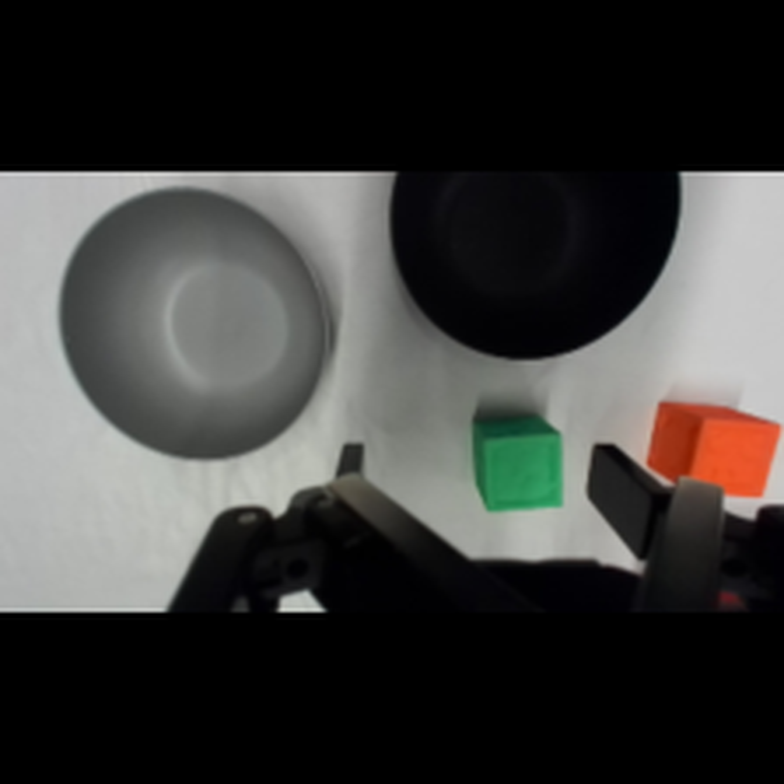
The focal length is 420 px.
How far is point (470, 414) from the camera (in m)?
0.343
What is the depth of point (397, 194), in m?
0.258
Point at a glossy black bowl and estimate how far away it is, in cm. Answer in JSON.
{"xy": [533, 260], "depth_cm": 31.6}
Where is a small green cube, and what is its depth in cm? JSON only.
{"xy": [519, 460], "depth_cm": 29.8}
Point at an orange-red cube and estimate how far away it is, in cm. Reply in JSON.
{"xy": [715, 446], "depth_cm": 28.8}
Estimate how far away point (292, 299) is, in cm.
32.4
